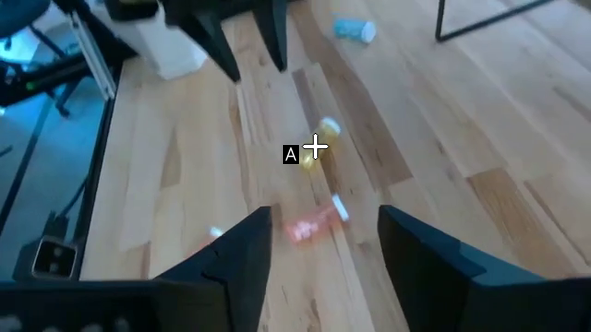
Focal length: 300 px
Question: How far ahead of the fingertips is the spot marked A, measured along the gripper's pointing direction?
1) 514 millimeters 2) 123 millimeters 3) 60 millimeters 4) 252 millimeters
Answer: 4

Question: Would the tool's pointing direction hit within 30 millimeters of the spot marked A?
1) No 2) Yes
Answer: 1

